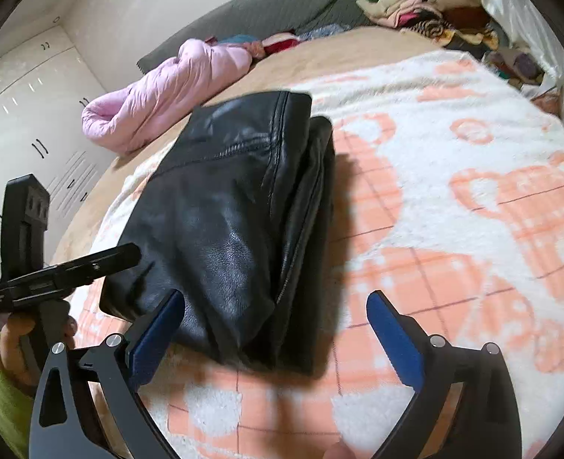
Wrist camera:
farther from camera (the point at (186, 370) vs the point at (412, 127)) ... point at (412, 127)
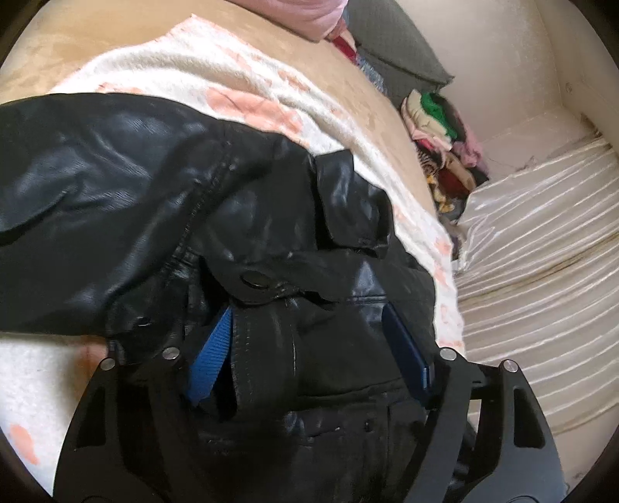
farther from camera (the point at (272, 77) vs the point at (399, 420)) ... point at (272, 77)
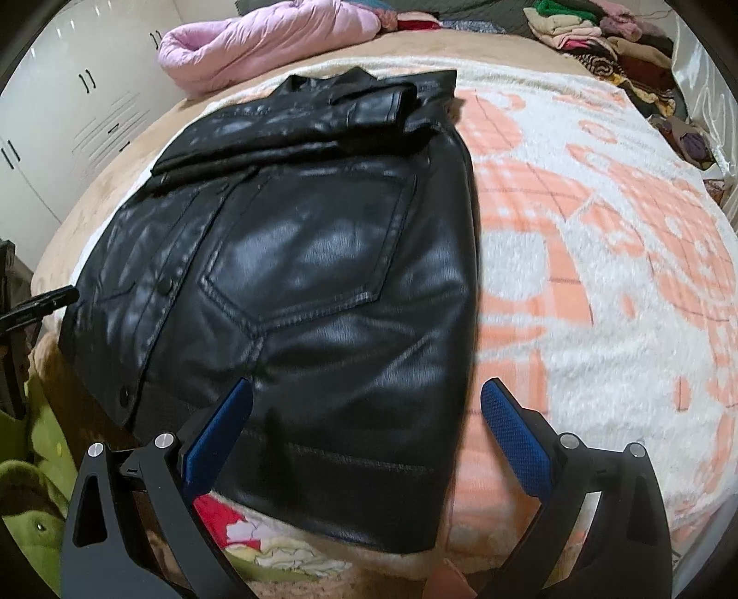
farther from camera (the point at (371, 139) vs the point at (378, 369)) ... point at (371, 139)
